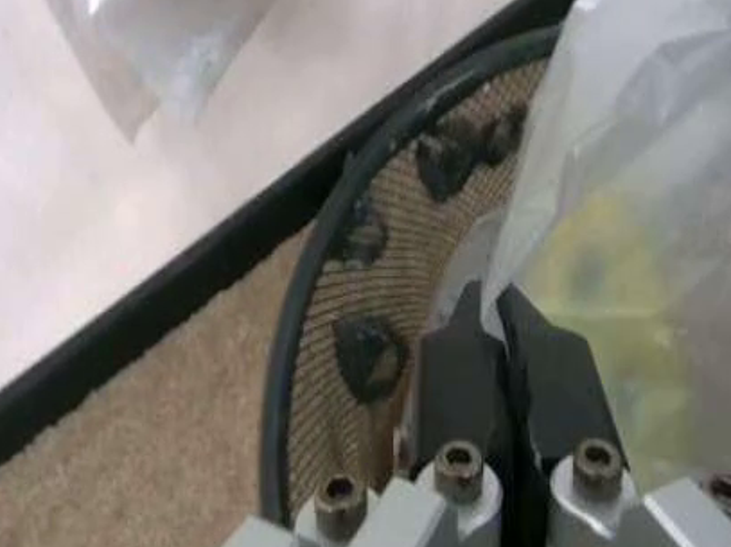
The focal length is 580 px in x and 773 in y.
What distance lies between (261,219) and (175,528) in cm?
19.4

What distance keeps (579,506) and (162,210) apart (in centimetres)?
42.3

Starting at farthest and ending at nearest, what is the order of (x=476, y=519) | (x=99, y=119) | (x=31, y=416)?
(x=31, y=416) → (x=99, y=119) → (x=476, y=519)

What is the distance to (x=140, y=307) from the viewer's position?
494mm

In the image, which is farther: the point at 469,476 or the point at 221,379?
the point at 221,379

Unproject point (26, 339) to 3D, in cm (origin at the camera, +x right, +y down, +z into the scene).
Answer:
(-24.3, 3.7, 45.7)

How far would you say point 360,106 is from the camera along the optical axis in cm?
50.7

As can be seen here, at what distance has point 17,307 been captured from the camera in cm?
43.9

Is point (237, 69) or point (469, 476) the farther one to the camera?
point (237, 69)

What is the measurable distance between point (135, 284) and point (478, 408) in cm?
42.7

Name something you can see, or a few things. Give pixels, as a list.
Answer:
- bin (338, 352)

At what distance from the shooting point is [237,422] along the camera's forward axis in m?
0.477

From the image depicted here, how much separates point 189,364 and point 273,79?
0.190 m

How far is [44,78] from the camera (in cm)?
36.9

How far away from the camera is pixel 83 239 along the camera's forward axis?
438 millimetres

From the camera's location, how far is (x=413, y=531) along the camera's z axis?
0.075 m

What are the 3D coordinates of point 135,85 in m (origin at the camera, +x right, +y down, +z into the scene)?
(-0.111, -0.069, 0.309)

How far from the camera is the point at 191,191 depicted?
0.464 metres
